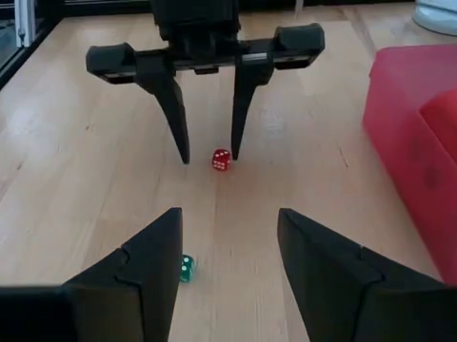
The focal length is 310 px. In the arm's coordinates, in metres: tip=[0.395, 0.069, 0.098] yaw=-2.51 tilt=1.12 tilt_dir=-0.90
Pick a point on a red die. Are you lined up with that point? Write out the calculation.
Red die: at (221, 161)
Where the gripper would land if it went straight down: (237, 323)
Offset right in the image ≈ -0.005 m
Offset up in the image ≈ 0.132 m
Image right, in the arm's axes = (cos(yaw), sin(yaw)) = (cos(-2.51), sin(-2.51)) = (-0.807, -0.590)
Image up, in the arm's axes = (-sin(yaw), cos(yaw)) = (0.590, -0.807)
Move = offset right * image right + offset up * image up = -0.005 * (-0.807, -0.590) + 0.132 * (0.590, -0.807) = (0.082, -0.104) m
New position = tip + move = (0.395, 0.069) + (0.082, -0.104) = (0.477, -0.035) m
Length of the move = sqrt(0.082^2 + (-0.104)^2) = 0.132 m
Lined up (within 0.02 m)? 0.132 >= 0.02, so no
